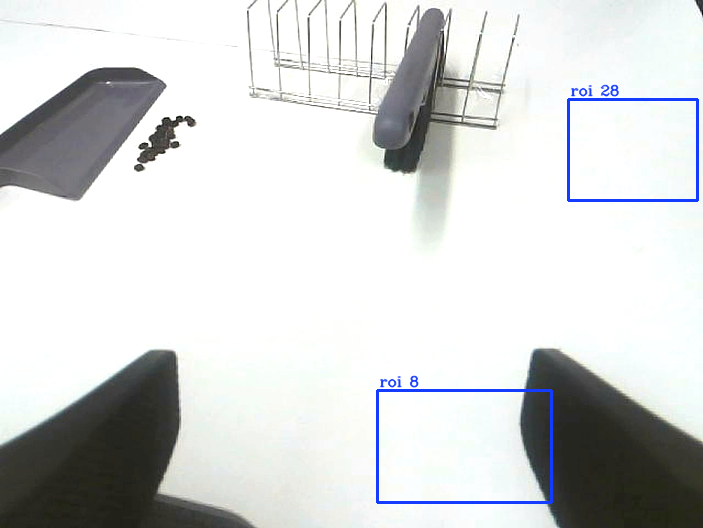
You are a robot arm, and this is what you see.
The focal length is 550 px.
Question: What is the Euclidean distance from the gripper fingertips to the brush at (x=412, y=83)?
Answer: Distance is 36.6cm.

